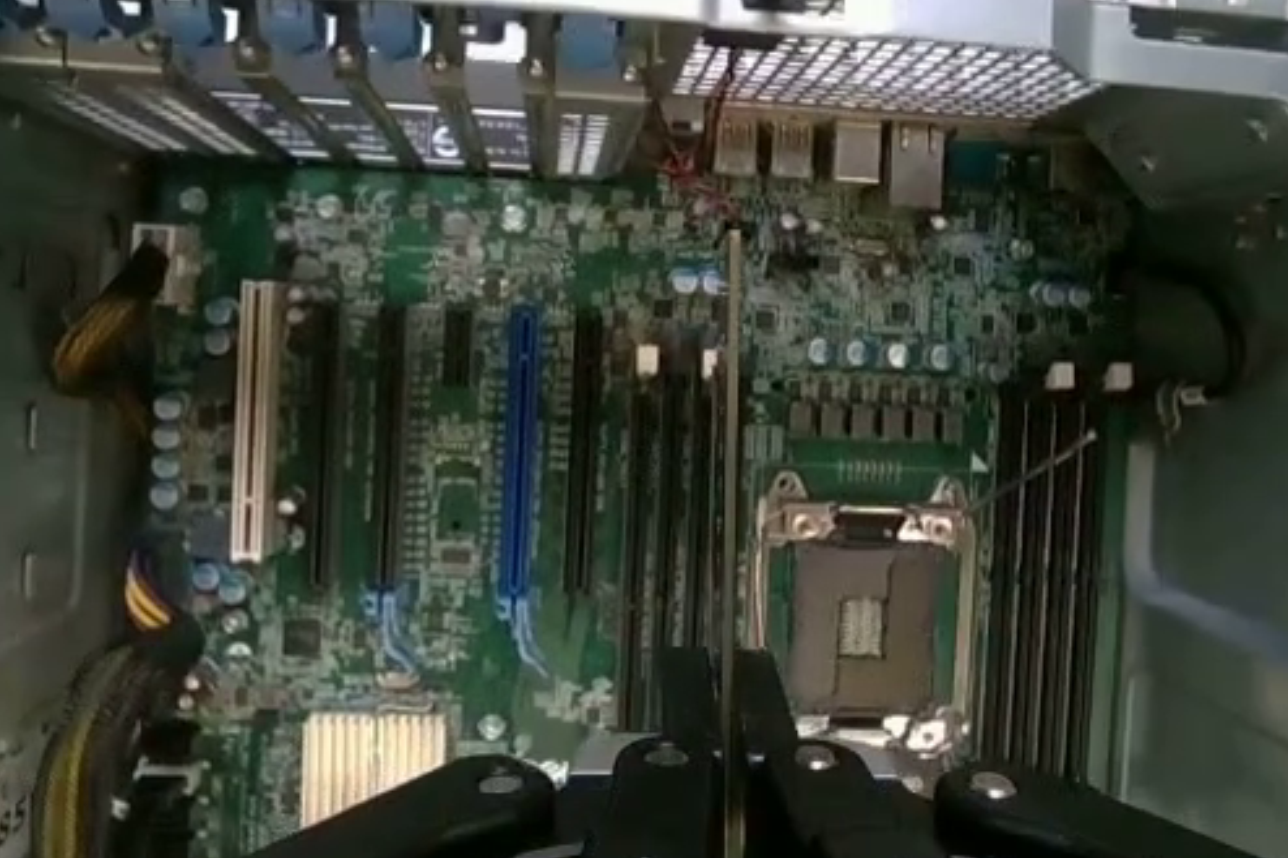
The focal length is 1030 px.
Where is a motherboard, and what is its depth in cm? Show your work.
Location: (441, 512)
Endpoints: (146, 515), (996, 489)
Span in pixels = √((996 - 146)² + (515 - 489)²) = 850 px
Actual span ≈ 27.7 cm
Depth = focal length · actual span / span in pixels = 1030 · 27.7 / 850 = 33.6 cm
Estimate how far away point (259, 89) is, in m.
0.23
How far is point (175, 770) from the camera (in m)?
0.32
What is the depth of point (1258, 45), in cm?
21.2
